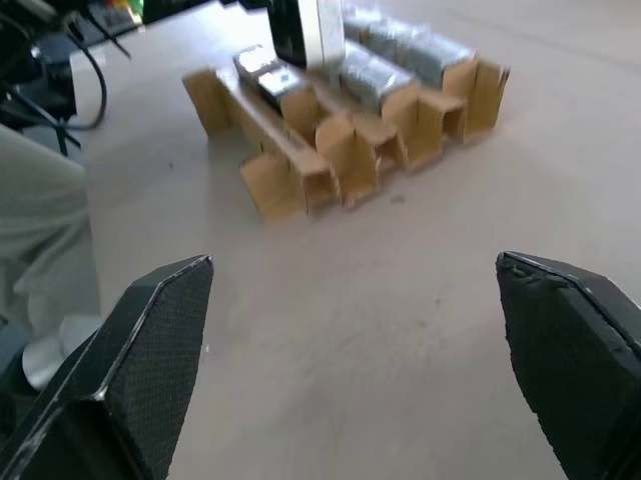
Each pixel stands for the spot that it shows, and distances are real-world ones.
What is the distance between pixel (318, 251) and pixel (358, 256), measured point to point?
0.9 in
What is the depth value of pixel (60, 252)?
25.1 in
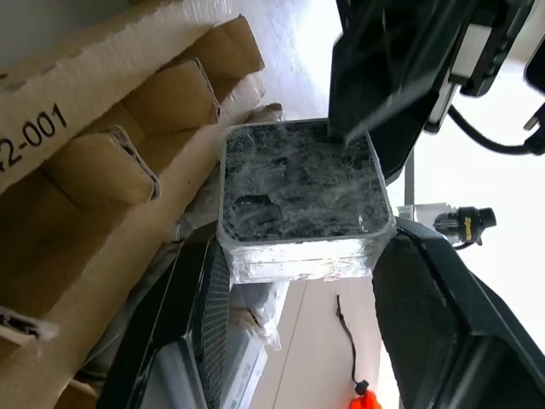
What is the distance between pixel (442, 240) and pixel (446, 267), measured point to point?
0.4 in
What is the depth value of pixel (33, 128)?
3.2 in
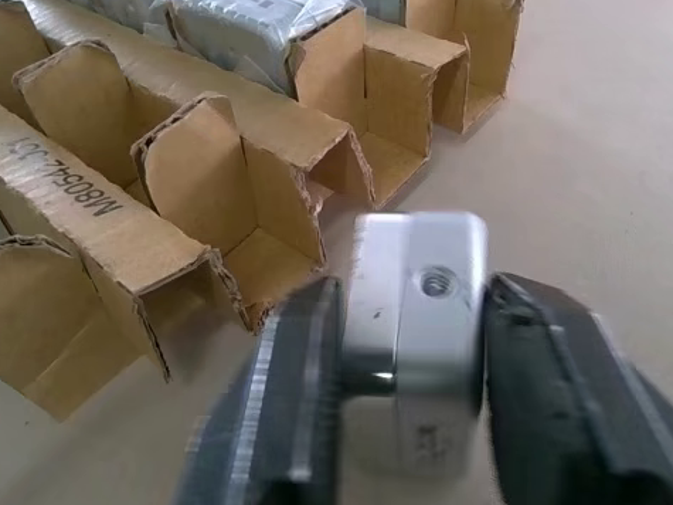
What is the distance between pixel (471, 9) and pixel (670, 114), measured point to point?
2.8 in
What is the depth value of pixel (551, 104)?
7.1 in
